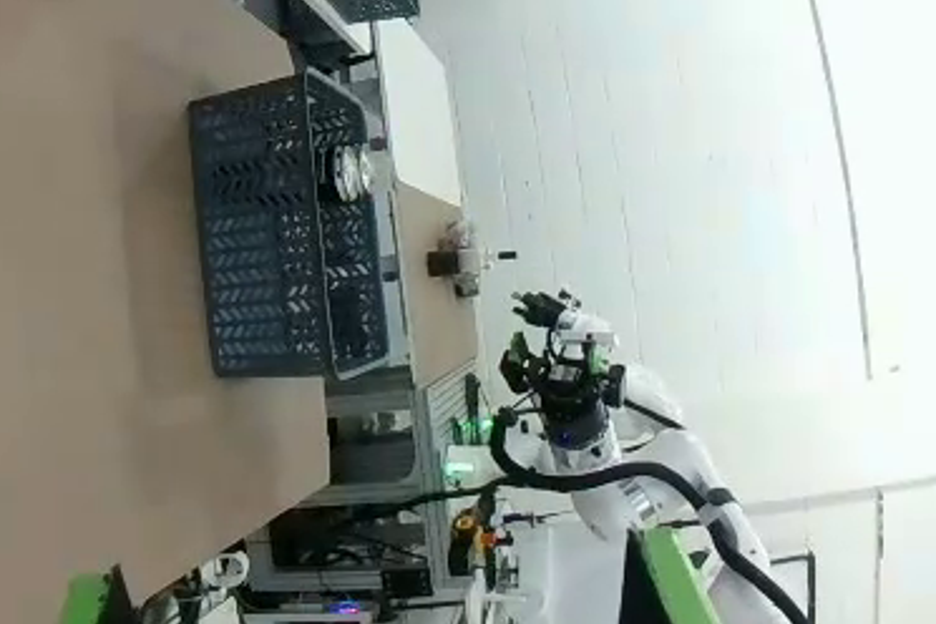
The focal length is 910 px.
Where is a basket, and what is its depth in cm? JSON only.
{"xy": [293, 278], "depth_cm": 85.1}
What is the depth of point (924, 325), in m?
3.56
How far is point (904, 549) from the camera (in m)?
3.56
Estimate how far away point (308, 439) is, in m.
1.12
